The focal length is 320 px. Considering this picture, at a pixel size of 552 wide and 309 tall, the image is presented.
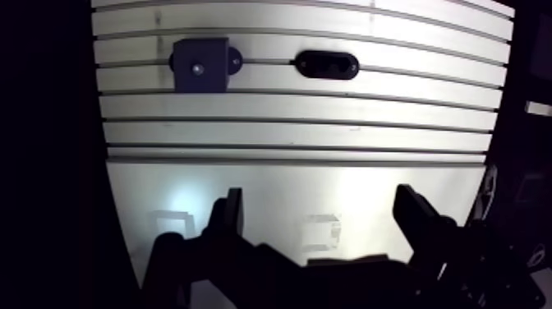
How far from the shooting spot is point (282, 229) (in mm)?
623

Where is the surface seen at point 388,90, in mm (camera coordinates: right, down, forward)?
(218, -117, 514)

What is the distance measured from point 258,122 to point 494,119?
50.2cm

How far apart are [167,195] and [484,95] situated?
0.664m

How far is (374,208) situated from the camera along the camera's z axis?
1.992ft

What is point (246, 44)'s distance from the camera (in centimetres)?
47.6

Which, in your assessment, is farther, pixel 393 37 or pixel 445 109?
pixel 445 109

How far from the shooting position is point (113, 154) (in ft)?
1.801

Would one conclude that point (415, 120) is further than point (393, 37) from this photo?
Yes

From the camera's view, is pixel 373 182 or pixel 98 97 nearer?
pixel 98 97

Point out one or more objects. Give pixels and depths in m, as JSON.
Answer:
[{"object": "table", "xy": [296, 136], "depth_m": 0.547}]

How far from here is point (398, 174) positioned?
0.575 m

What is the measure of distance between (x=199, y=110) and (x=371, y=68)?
0.993 ft

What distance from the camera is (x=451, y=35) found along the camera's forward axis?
0.468m

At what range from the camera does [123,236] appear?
0.632 metres

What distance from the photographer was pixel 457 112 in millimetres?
533

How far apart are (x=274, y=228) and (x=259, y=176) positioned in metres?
0.124

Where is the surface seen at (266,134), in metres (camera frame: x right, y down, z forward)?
(0.004, -0.040, 0.544)
